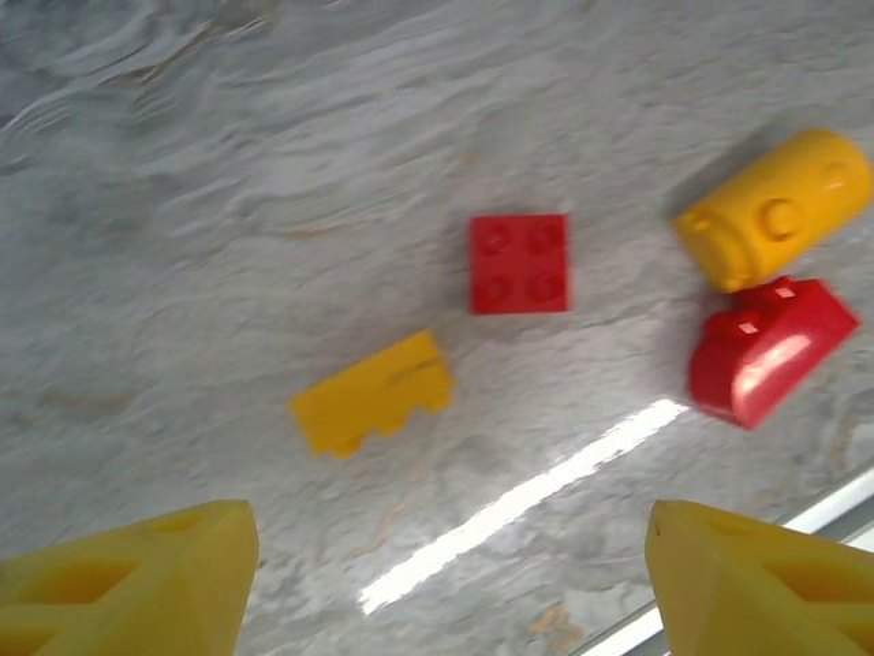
After a quarter turn clockwise of the image, which of the rounded yellow-orange brick at column 776, row 208 or the red sloped brick at column 769, row 349 lies closer to the right edge? Answer: the rounded yellow-orange brick
To move the red sloped brick at column 769, row 349 away from the middle of the image, do I slide it right or left? Answer: right
With a horizontal ruler's zero at the left edge of the photo, which has the larger reading, the red square four-stud brick at column 519, row 263 or the rounded yellow-orange brick at column 776, row 208? Answer: the rounded yellow-orange brick
If you subtract the horizontal image position of the red square four-stud brick at column 519, row 263 from that of the rounded yellow-orange brick at column 776, row 208, measured from the left edge, is the result positive? Answer: yes
Drawing a vertical divider line midway between the flat yellow-orange brick at column 372, row 394 and the red sloped brick at column 769, row 349, which side of it is the red sloped brick at column 769, row 349 on, left or right? Answer: right
